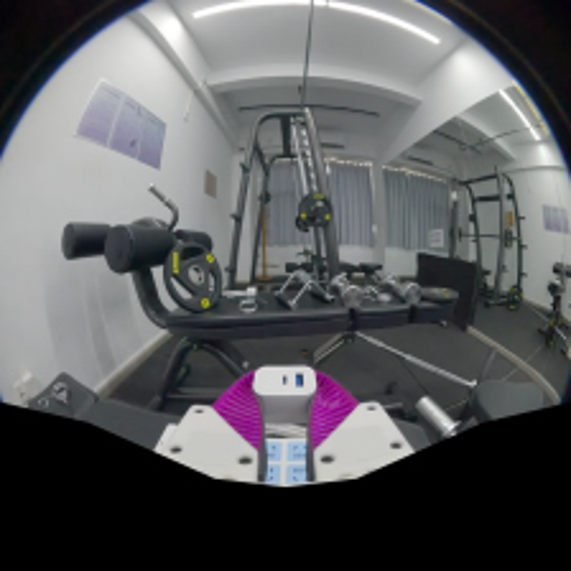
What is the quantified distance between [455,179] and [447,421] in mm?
4901

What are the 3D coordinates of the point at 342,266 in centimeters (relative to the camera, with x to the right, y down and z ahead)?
(75.0, -24.0, 286.5)

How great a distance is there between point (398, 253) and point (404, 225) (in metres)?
0.630

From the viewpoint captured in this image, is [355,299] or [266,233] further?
[266,233]

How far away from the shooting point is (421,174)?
3.906m

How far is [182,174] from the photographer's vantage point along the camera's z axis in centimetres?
182.1

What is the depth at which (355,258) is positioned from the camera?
4.465 m

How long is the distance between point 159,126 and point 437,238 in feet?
10.311

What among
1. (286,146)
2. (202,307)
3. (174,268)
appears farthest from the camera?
(286,146)

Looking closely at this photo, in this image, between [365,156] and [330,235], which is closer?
[330,235]

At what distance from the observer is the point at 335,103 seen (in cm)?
255.1

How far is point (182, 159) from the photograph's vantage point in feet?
5.746

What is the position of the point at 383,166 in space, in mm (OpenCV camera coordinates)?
(1954, -2350, 3689)

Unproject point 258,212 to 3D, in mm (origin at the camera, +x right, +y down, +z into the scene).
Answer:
(-431, -1146, 3422)

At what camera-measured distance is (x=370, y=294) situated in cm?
83.5

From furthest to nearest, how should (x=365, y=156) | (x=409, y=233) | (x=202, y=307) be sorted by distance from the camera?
(x=409, y=233) → (x=365, y=156) → (x=202, y=307)

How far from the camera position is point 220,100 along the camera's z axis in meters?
2.128

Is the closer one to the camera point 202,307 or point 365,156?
point 202,307

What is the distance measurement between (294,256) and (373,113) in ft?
10.389

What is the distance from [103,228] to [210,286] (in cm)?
54.2

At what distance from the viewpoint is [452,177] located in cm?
355.7

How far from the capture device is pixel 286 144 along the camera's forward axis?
2499 mm

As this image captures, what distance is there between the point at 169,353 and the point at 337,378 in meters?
1.235
